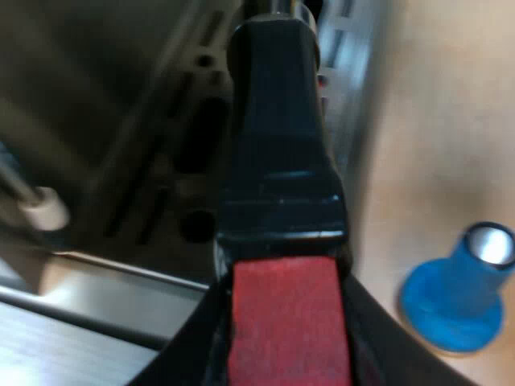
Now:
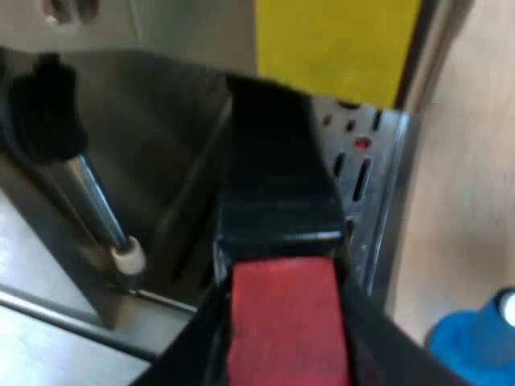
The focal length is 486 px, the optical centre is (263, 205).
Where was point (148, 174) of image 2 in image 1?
[65, 117]
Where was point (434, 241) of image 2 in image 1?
[404, 189]
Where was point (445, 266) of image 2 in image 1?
[417, 214]
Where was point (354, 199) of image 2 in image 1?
hidden
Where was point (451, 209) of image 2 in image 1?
[422, 155]
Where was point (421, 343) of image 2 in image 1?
[393, 298]
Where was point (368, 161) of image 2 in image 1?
[326, 101]
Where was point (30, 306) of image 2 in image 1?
out of view
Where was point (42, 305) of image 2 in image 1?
out of view
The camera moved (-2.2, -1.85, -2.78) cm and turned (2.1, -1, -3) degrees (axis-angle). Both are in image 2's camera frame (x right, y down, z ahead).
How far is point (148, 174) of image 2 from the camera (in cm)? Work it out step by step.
Match in image 1: (65, 117)
Lens distortion: small
Corrected for the turn = (65, 117) rotated by (-2.1, 1, 3) degrees = (80, 126)
Parallax in x = 80 − 148 = -68 px
Pixels from centre = 80 − 263 = -183 px
Depth = (focal length × move right − pixels from centre × move ahead) ÷ parallax = (486 × (-2.2) − (-183) × (-2.78)) ÷ (-68) = (-1069.2 − 508.74) ÷ (-68) = -1577.94 ÷ (-68) = 23.2 cm
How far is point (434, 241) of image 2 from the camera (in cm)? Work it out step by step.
Match in image 1: (404, 189)
Lens distortion: small
Corrected for the turn = (404, 189) rotated by (-2.1, 1, 3) degrees = (413, 214)
Parallax in y = 214 − 241 = -27 px
Pixels from centre = 214 − 205 = 9 px
Depth = (focal length × move down − pixels from centre × move ahead) ÷ parallax = (486 × (-1.85) − 9 × (-2.78)) ÷ (-27) = (-899.1 − (-25.02)) ÷ (-27) = -874.08 ÷ (-27) = 32.4 cm
